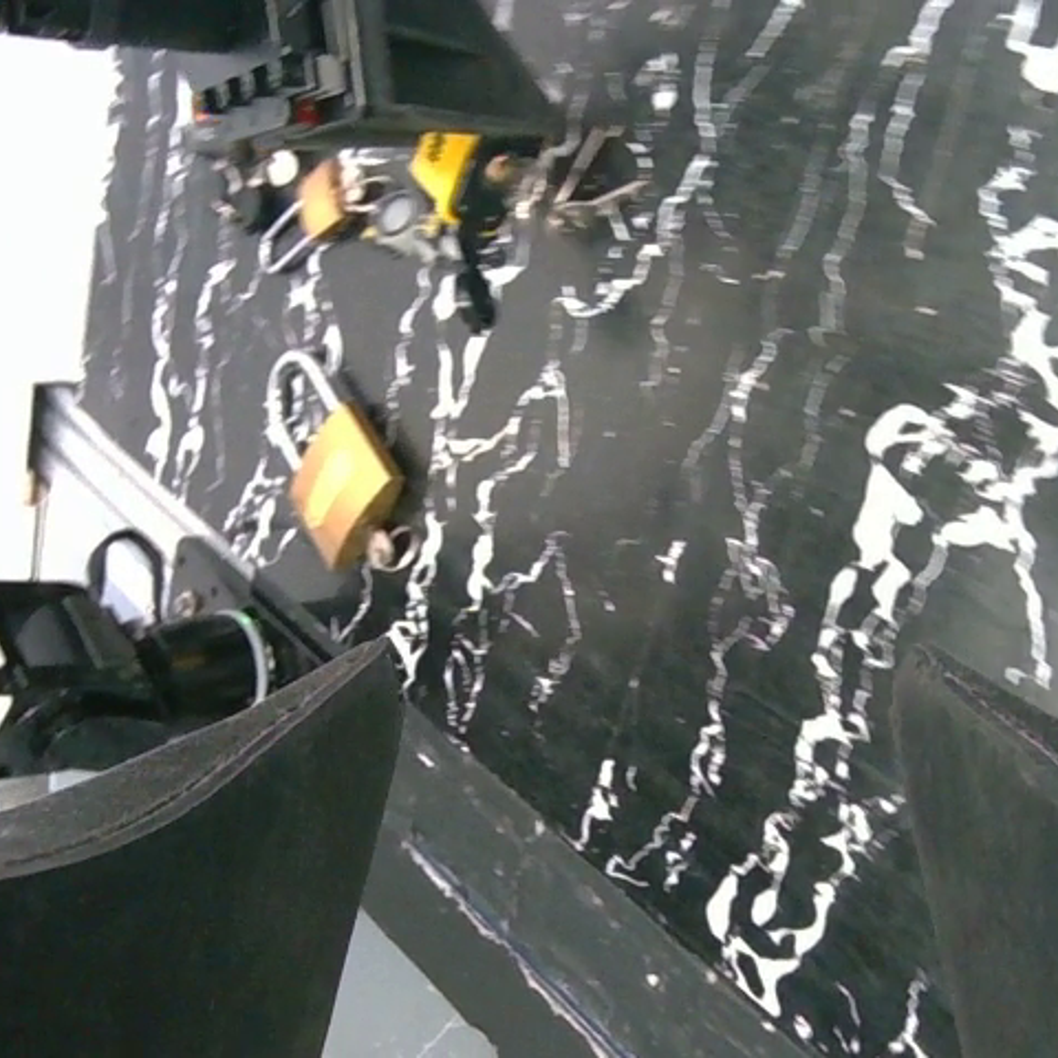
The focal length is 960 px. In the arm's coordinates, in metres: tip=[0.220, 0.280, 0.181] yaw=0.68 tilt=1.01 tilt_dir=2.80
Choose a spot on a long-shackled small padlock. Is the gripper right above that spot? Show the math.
Long-shackled small padlock: at (347, 479)
Spot straight below the gripper: (983, 569)
Gap right in the picture ~ -0.289 m
Gap up in the picture ~ 0.026 m
Picture right, in the arm's axes = (cos(yaw), sin(yaw)) = (cos(0.68), sin(0.68)) = (0.778, 0.629)
Picture up, in the arm's axes = (-sin(yaw), cos(yaw)) = (-0.629, 0.778)
Move = gap right * picture right + gap up * picture up = -0.289 * (0.778, 0.629) + 0.026 * (-0.629, 0.778) = (-0.241, -0.162) m
Goal = tip + move = (0.220, 0.280) + (-0.241, -0.162) = (-0.021, 0.118) m
Distance to move = sqrt((-0.241)**2 + (-0.162)**2) = 0.290 m
Lined up (within 0.02 m)? 0.290 >= 0.02, so no
